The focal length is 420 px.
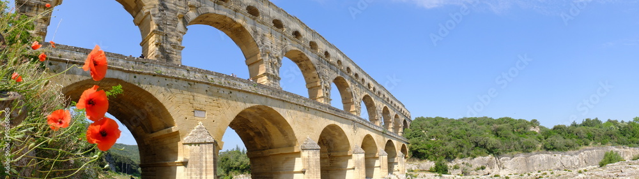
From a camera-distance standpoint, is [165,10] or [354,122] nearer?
[165,10]

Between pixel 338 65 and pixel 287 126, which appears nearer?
pixel 287 126

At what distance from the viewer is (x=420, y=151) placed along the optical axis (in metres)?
38.3

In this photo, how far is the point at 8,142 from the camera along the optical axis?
10.5 ft

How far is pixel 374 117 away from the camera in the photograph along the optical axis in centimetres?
3216

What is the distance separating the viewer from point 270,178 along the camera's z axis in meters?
15.8

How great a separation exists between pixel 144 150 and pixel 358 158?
1012 cm

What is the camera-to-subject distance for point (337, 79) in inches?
1059

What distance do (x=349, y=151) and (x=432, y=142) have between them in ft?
73.7

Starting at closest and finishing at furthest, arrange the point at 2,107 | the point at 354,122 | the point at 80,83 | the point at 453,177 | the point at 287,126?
1. the point at 2,107
2. the point at 80,83
3. the point at 287,126
4. the point at 354,122
5. the point at 453,177

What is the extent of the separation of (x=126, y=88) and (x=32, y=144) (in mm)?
7320

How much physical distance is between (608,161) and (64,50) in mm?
42334

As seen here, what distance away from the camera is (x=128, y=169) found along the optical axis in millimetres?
44531

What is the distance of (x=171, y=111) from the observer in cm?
1027

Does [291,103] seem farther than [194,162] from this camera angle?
Yes

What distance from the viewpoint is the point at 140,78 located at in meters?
9.67

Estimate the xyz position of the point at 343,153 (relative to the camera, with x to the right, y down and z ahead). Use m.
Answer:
(1.10, 2.94, 19.44)

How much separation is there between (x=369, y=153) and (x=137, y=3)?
14.5 m

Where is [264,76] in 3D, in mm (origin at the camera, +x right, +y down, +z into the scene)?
(-2353, -550, 18203)

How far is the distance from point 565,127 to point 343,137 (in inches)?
1577

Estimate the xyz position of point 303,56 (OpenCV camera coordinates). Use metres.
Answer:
(-0.86, -1.75, 22.22)

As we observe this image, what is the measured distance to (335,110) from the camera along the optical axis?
1784 cm

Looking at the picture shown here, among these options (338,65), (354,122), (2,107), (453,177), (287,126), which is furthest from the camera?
(453,177)
